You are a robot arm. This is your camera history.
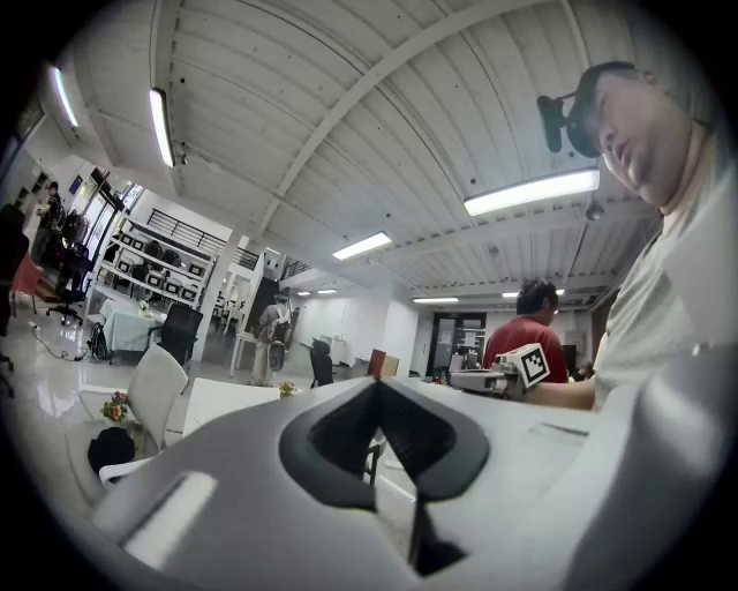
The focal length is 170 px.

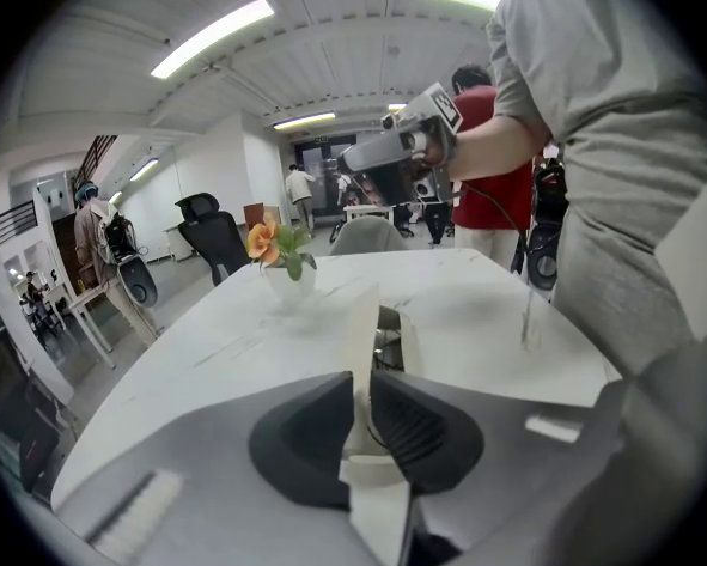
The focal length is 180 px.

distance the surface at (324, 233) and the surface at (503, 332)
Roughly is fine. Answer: 4.6 meters
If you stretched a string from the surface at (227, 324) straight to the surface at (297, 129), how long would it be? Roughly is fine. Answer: 5.3 meters
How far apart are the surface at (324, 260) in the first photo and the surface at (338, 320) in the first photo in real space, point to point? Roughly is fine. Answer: 2.4 meters
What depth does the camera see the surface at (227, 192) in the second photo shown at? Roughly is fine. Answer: 2.9 meters
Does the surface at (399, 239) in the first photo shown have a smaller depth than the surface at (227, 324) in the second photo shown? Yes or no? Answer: no
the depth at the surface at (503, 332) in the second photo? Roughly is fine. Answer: 0.2 meters
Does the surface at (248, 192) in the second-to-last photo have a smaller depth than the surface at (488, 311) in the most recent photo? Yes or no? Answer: no
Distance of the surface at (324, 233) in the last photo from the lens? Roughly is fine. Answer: 4.5 meters
